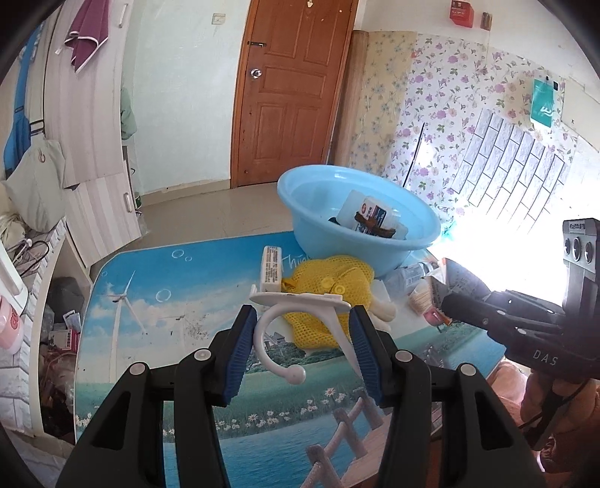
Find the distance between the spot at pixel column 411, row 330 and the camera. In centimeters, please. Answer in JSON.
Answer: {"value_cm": 25.6}
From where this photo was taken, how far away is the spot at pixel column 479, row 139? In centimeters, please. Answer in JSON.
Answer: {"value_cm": 92.7}
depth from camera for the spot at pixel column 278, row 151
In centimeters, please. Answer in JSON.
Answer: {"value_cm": 169.8}
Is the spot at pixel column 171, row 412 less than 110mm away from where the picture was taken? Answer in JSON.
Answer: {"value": false}
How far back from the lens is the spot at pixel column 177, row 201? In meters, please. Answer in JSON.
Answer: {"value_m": 1.443}
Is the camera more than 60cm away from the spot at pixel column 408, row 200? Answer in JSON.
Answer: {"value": false}
